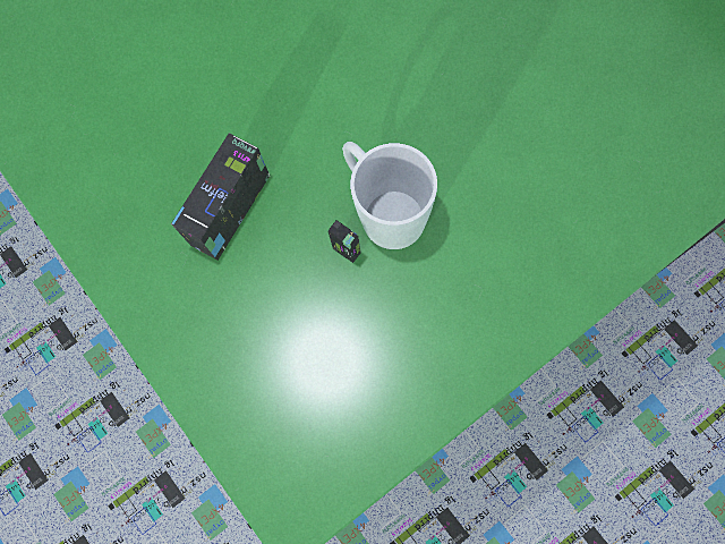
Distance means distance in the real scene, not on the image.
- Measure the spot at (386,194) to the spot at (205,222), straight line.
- 20 centimeters
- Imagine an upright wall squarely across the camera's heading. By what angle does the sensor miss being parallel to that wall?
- 76 deg
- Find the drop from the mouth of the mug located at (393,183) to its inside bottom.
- 11 centimeters
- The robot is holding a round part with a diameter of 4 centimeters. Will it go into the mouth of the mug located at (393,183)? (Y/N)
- Y
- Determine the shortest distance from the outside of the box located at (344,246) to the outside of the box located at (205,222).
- 10 centimeters
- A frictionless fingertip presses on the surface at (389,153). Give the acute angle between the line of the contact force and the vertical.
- 88 deg
